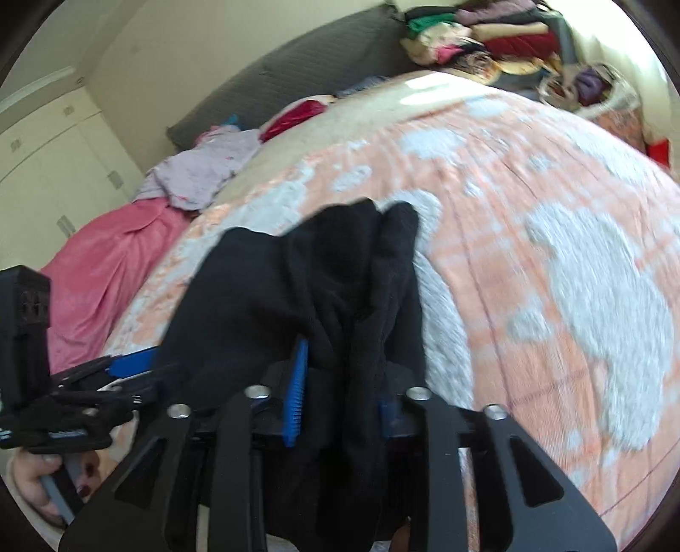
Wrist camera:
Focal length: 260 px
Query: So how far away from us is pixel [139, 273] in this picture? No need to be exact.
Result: 62 centimetres
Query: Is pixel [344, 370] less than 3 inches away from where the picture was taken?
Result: no
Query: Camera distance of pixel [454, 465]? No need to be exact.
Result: 5 centimetres
